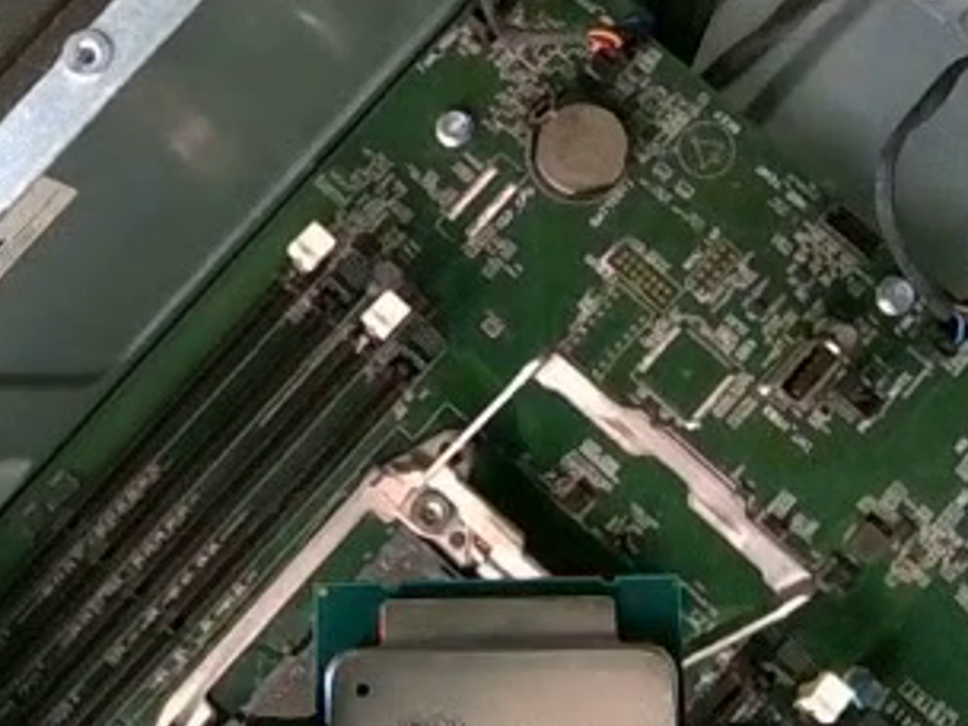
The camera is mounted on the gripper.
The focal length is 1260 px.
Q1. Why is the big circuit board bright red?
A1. It isn't red, it's green.

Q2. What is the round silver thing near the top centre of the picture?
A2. Battery

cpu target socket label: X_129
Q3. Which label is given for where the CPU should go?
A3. The CPU should go to the socket labelled X_129.

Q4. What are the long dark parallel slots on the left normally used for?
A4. They are normally used to hold memory modules.

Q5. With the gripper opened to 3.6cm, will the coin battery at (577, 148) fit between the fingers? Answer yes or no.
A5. yes

